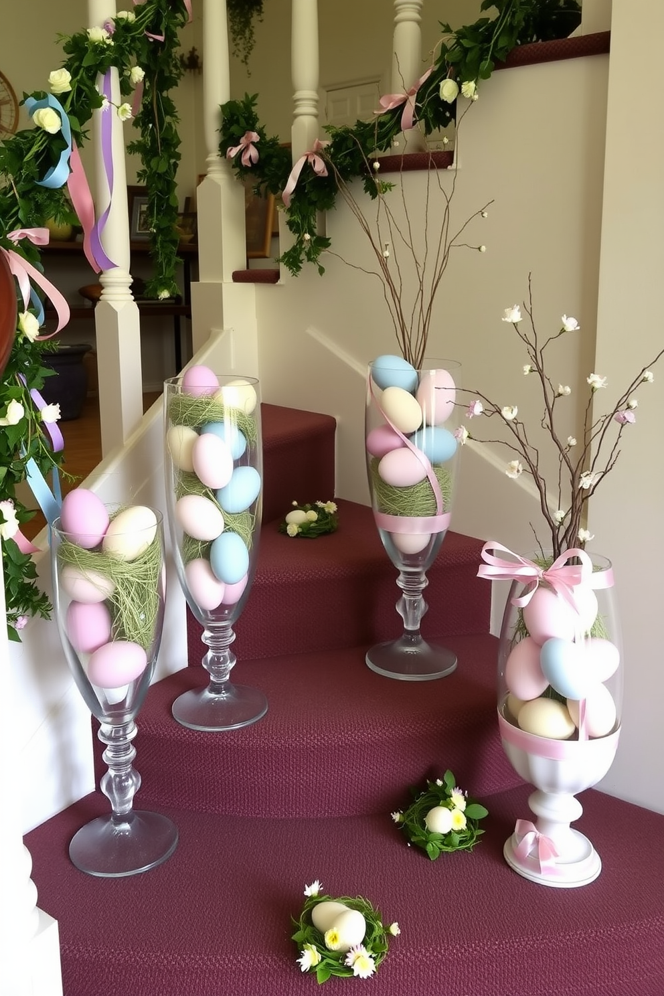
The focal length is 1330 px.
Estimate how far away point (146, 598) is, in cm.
176.9
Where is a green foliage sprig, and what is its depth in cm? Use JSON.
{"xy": [458, 818], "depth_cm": 188.3}
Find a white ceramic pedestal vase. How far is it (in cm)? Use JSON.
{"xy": [559, 708], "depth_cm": 177.0}
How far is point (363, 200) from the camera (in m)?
2.45
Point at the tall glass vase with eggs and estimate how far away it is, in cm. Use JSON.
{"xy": [112, 661], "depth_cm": 173.2}
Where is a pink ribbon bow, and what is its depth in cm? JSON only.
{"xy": [298, 167], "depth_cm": 241.5}
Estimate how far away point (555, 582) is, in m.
1.75
